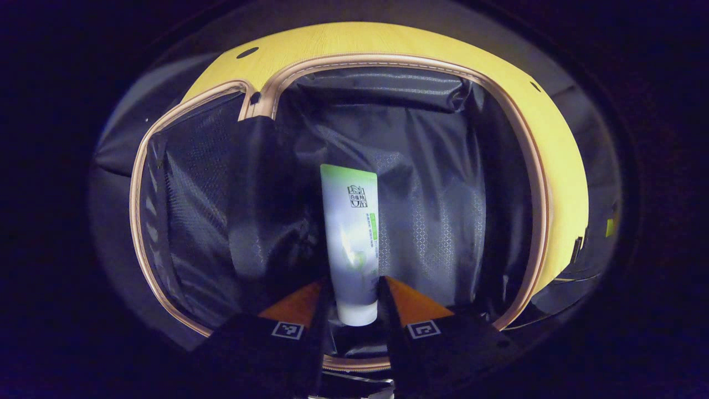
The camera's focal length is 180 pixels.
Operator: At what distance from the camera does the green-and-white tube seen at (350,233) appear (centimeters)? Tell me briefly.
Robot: The camera is 10.8 cm from the green-and-white tube seen at (350,233).
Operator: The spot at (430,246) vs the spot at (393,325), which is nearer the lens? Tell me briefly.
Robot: Closer: the spot at (393,325)
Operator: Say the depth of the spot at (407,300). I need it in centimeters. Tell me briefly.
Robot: Estimated at 9.9 cm.
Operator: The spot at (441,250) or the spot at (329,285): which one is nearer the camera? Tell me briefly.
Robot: The spot at (329,285) is in front.
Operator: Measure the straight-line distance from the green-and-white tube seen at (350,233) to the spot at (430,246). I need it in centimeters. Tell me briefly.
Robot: It comes to 12.3 cm.
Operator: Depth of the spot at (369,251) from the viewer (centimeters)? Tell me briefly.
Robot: I'd say 11.2 cm.
